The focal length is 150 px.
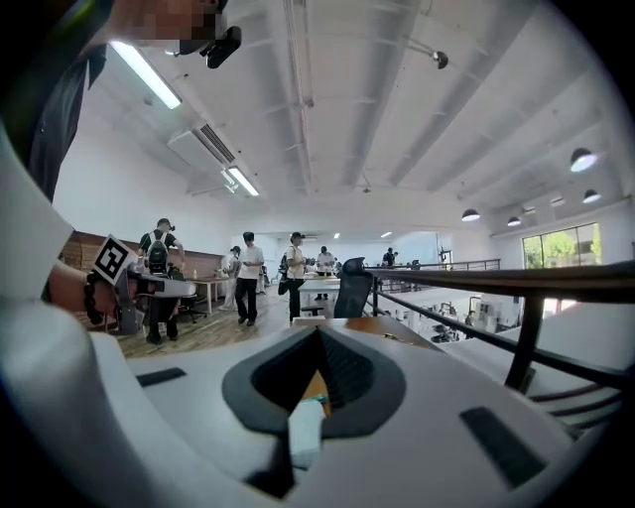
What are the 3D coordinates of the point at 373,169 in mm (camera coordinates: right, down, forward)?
(1489, -2161, 3530)

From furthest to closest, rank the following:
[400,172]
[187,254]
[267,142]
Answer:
[400,172] → [187,254] → [267,142]

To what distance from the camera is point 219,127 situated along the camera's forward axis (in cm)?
182.7

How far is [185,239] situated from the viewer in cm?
270.4

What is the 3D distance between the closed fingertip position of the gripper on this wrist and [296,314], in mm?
2763

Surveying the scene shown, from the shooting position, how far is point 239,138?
218.8cm

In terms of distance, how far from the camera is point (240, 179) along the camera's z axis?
258.8 centimetres

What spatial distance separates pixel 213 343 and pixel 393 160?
5.176 m

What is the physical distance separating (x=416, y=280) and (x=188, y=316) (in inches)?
148.66

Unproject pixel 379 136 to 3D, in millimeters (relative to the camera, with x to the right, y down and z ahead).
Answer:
(1167, -2147, 2277)

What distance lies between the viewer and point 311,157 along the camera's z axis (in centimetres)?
306.0

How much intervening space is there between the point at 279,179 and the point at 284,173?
0.944ft

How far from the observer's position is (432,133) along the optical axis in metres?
2.141

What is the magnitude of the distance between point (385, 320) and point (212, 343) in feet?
7.049

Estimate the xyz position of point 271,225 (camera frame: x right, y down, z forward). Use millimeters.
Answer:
(-1399, -751, 4368)

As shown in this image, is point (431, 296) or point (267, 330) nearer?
point (267, 330)

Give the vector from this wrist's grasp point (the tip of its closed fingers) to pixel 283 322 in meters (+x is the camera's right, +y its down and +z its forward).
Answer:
(-0.642, 1.324, 2.514)

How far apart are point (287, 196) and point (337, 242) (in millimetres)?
2514

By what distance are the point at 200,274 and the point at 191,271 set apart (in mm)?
311

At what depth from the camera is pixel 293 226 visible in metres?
4.350

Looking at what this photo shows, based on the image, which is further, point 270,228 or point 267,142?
point 270,228

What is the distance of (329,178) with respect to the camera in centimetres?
394.9

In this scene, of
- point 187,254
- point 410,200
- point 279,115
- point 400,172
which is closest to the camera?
point 279,115

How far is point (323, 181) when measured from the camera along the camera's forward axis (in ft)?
13.394

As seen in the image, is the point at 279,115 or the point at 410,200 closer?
the point at 279,115

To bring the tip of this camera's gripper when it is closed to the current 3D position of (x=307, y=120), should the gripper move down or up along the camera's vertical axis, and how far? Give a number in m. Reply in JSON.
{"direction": "up", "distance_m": 2.302}

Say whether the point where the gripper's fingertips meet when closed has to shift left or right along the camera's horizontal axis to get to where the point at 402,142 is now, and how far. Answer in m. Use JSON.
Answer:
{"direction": "right", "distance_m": 1.894}
